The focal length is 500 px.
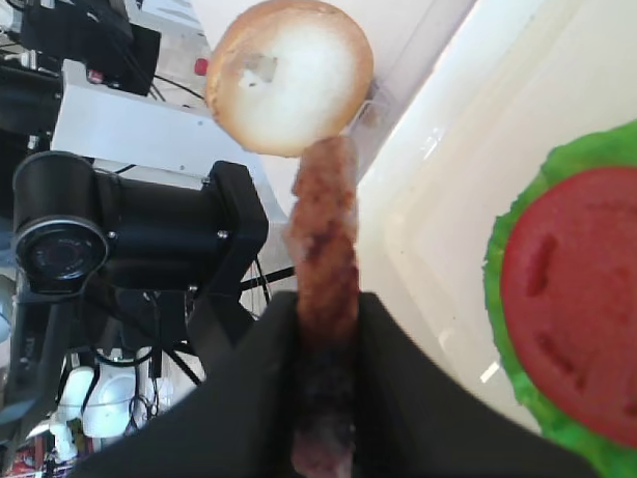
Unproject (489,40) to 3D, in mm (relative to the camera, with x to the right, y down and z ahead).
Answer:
(79, -92, 233)

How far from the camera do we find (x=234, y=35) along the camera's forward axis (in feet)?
0.846

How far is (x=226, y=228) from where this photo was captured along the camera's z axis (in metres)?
0.443

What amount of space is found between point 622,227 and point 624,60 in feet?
0.243

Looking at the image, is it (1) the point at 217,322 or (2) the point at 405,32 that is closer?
(2) the point at 405,32

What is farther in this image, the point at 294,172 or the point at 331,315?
the point at 294,172

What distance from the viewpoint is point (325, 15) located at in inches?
10.41

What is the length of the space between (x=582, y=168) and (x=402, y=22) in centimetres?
16.2

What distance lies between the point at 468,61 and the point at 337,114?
9.2cm

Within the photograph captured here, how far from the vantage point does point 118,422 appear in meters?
3.465

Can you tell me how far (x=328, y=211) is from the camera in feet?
0.334

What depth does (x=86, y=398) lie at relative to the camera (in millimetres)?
3393

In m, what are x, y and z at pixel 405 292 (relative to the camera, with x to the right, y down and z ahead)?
(0.047, 0.029, 0.272)

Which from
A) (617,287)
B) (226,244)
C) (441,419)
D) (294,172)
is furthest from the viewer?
(226,244)

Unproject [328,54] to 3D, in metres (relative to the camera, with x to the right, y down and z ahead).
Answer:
(0.006, -0.103, 0.280)

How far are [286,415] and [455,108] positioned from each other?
7.92 inches

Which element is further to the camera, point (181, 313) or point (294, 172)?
point (181, 313)

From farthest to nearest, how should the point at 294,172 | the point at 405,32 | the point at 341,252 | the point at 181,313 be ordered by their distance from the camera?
1. the point at 181,313
2. the point at 294,172
3. the point at 405,32
4. the point at 341,252

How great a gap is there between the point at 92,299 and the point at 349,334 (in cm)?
44.7

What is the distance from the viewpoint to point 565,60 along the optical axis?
0.207m

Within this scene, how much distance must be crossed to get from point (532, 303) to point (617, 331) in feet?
0.096

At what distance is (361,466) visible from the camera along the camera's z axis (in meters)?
0.103

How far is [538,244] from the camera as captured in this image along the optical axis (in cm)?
17.8
